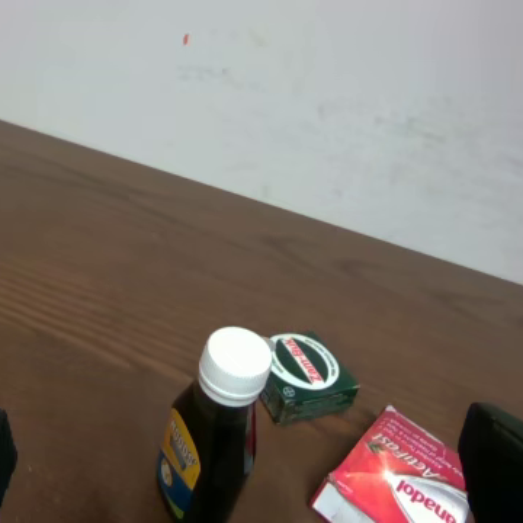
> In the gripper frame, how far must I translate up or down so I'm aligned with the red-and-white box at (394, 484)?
down 14.8 cm
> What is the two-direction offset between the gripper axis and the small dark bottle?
left 0.7 cm, then down 9.1 cm
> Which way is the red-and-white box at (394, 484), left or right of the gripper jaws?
right
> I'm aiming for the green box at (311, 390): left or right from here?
right
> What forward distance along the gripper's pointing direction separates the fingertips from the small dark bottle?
8.1 cm
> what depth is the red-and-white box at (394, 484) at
25.5 cm
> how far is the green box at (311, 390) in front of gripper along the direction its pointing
17.4 cm
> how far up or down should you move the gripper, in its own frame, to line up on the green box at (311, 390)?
down 14.2 cm
